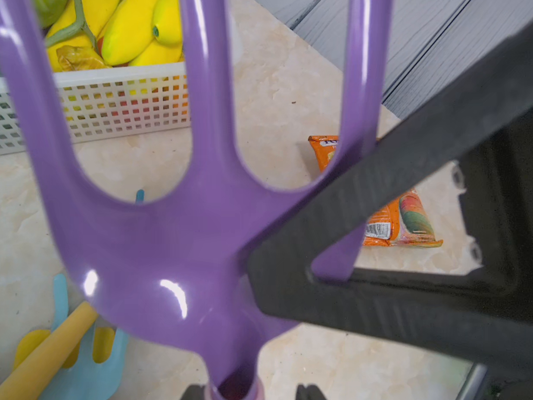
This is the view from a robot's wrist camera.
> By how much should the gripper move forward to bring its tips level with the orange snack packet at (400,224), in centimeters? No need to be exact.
23 cm.
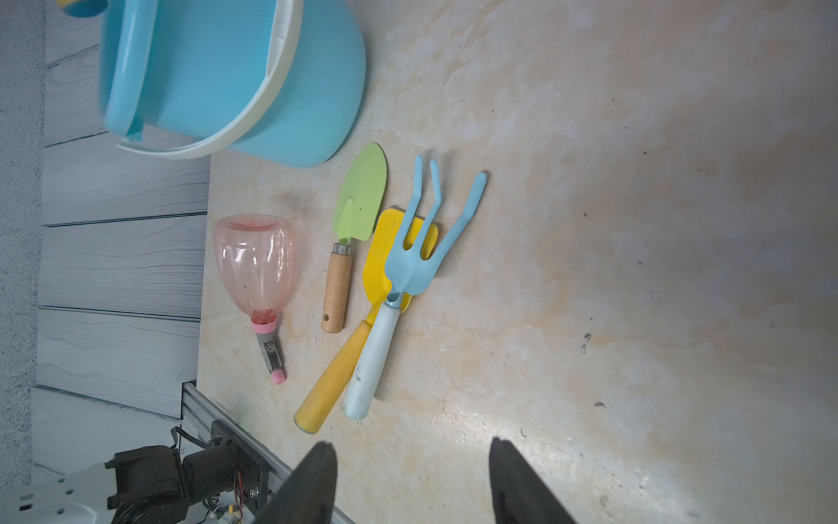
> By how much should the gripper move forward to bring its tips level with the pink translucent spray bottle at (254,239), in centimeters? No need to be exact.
24 cm.
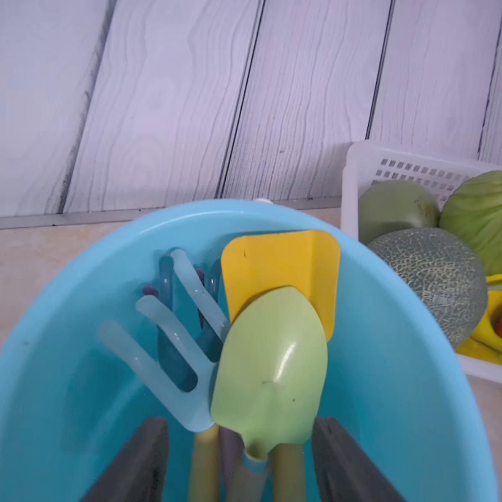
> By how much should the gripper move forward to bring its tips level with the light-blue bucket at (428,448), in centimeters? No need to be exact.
2 cm.
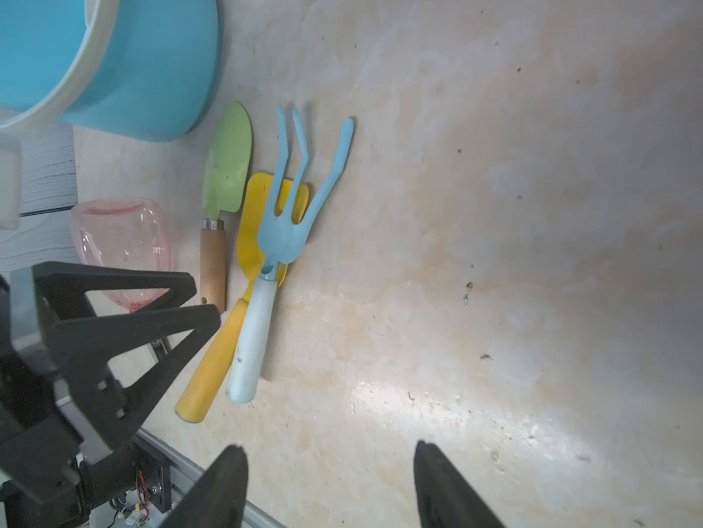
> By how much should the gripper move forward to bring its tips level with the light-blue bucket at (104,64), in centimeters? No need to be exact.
19 cm.
